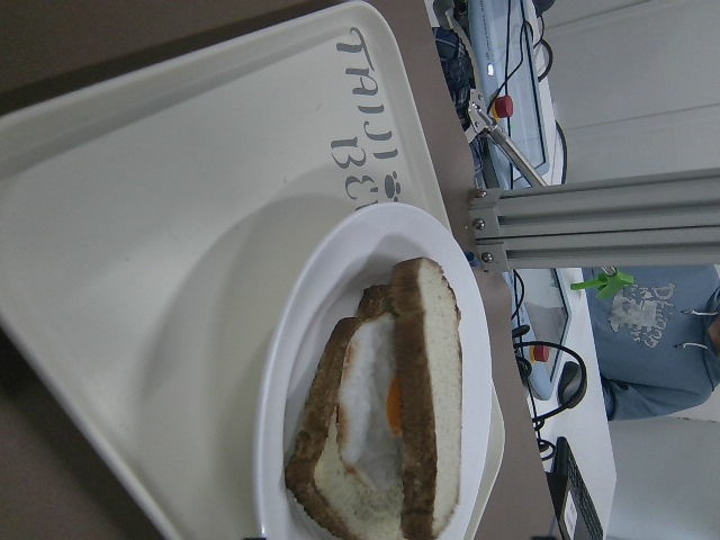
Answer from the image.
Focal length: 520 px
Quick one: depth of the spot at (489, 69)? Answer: I'd estimate 69.2 cm.
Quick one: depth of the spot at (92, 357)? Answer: I'd estimate 17.8 cm.
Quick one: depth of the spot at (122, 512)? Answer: I'd estimate 18.6 cm.
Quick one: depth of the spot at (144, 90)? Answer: I'd estimate 19.3 cm.
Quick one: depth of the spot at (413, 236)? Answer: I'd estimate 32.0 cm.
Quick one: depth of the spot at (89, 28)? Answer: I'd estimate 17.8 cm.
